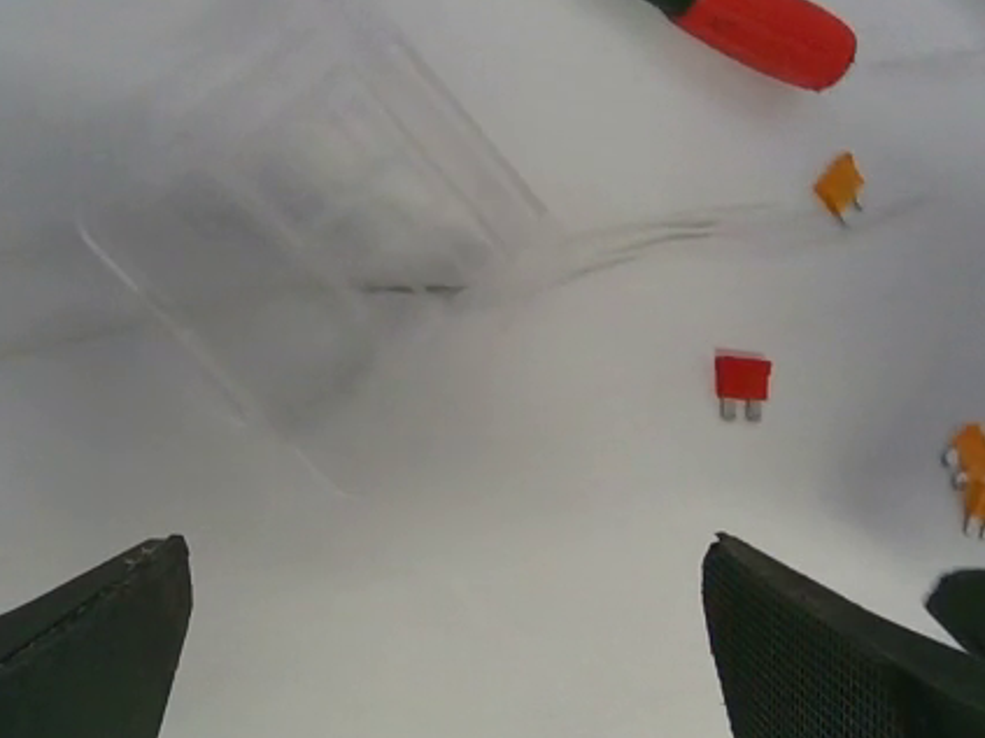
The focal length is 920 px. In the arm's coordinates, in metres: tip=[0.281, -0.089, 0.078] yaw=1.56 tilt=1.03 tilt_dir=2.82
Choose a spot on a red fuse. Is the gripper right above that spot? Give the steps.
Red fuse: at (741, 375)
Spot straight below the gripper: (283, 538)
Gap right in the image ≈ 0.137 m
Gap up in the image ≈ 0.045 m
Image right, in the arm's axes = (cos(yaw), sin(yaw)) = (cos(1.56), sin(1.56)) = (0.011, 1.000)
Image up, in the arm's axes = (-sin(yaw), cos(yaw)) = (-1.000, 0.011)
Move = gap right * image right + gap up * image up = 0.137 * (0.011, 1.000) + 0.045 * (-1.000, 0.011) = (-0.043, 0.137) m
Target = tip + move = (0.281, -0.089) + (-0.043, 0.137) = (0.238, 0.048) m
Distance to move = sqrt((-0.043)^2 + 0.137^2) = 0.144 m
Lined up (within 0.02 m)? 0.144 >= 0.02, so no
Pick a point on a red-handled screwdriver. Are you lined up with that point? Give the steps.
Red-handled screwdriver: at (760, 22)
Spot straight below the gripper: (283, 538)
Gap right in the image ≈ 0.133 m
Gap up in the image ≈ 0.147 m
Image right, in the arm's axes = (cos(yaw), sin(yaw)) = (cos(1.56), sin(1.56)) = (0.011, 1.000)
Image up, in the arm's axes = (-sin(yaw), cos(yaw)) = (-1.000, 0.011)
Move = gap right * image right + gap up * image up = 0.133 * (0.011, 1.000) + 0.147 * (-1.000, 0.011) = (-0.146, 0.135) m
Target = tip + move = (0.281, -0.089) + (-0.146, 0.135) = (0.135, 0.046) m
Distance to move = sqrt((-0.146)^2 + 0.135^2) = 0.199 m
Lined up (within 0.02 m)? 0.199 >= 0.02, so no
